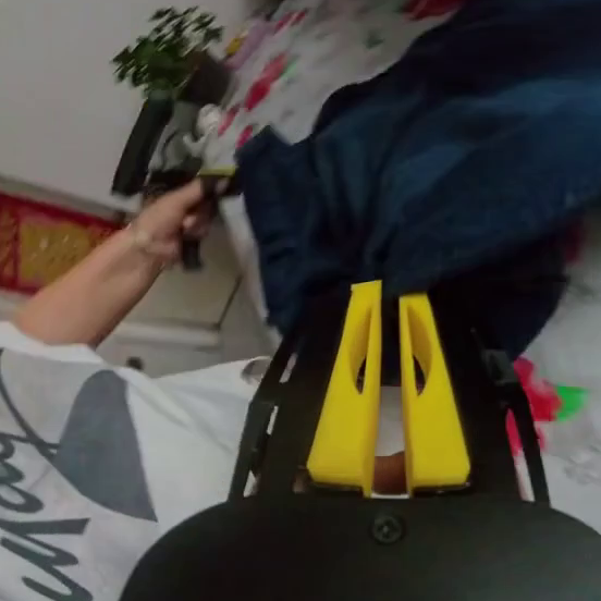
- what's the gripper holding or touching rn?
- It's at the edge of a dark blue piece of clothing.
- Identify whichever of the spot at (452, 457) and the spot at (186, 69) lies farther from the camera.
- The spot at (186, 69).
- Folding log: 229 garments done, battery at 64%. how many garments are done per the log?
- 229 garments
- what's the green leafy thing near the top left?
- It's a plant, apparently in a dark pot.
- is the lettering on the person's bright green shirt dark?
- The lettering is dark, but the shirt is white, not bright green.
- Pick the farther one: the spot at (575, 439) or the spot at (147, 353).
- The spot at (147, 353).
- Depth to the potted plant at (168, 53), please.
- 82.7 centimetres.
